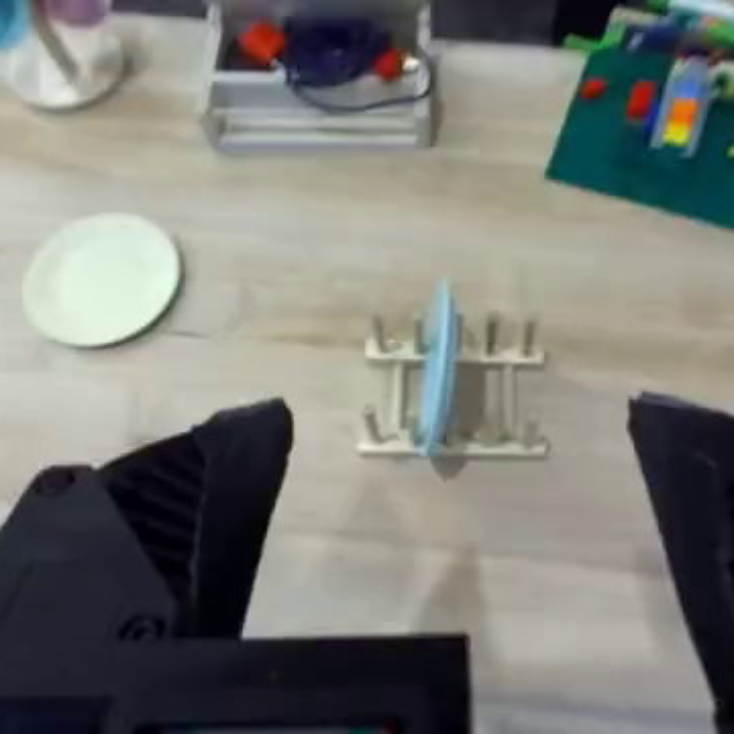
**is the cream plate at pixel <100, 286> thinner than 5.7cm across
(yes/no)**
No.

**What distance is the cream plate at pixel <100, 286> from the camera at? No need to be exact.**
Approximately 57cm.

